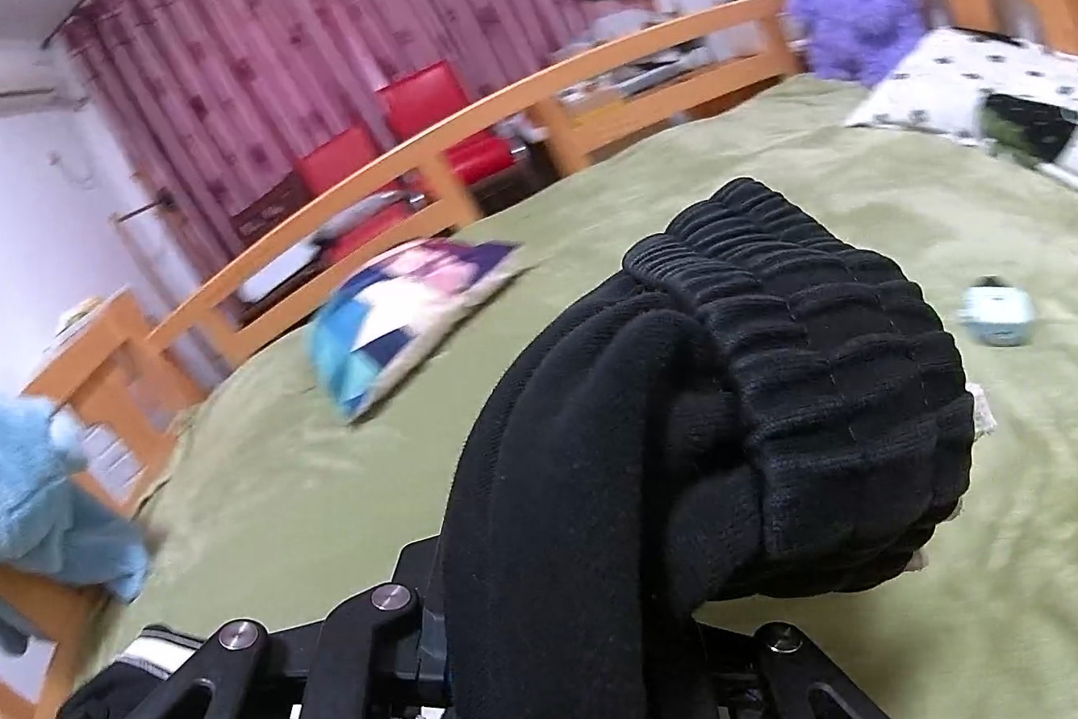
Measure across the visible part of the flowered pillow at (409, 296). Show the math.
Physical span ≈ 30.2 cm
Edge pixels: (321, 380), (467, 243)
Span in the image = sqrt((467 - 321)^2 + (380 - 243)^2) = 200 px
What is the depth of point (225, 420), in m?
0.965
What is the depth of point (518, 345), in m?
0.609
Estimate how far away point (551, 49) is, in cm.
204.4
